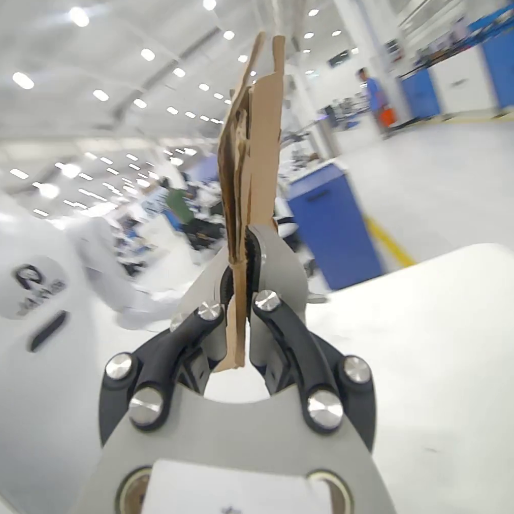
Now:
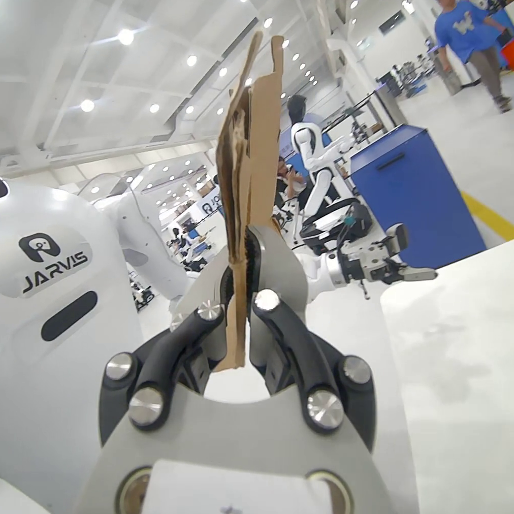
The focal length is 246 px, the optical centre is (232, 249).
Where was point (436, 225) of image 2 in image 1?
[345, 247]
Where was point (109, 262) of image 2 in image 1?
[80, 287]
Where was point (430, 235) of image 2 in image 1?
[341, 255]
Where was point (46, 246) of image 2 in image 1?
[36, 276]
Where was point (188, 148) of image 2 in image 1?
[134, 142]
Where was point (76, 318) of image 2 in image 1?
[52, 333]
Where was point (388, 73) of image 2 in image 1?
[329, 105]
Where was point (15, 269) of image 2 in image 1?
[10, 295]
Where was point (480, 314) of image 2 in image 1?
[357, 325]
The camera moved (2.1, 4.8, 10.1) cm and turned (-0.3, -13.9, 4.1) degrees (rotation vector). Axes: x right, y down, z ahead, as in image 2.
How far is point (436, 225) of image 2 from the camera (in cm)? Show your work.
Same point in image 1: (345, 247)
Lens distortion: small
With the camera's turn undone = (345, 247) rotated by (0.3, 13.9, -4.1) degrees = (428, 234)
Shift in y = 234 - 225 = 9 px, too small to triangulate
Depth ≈ 131.8 cm
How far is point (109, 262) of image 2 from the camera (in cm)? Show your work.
Same point in image 1: (80, 287)
Lens distortion: too large to triangulate
Depth ≈ 30.9 cm
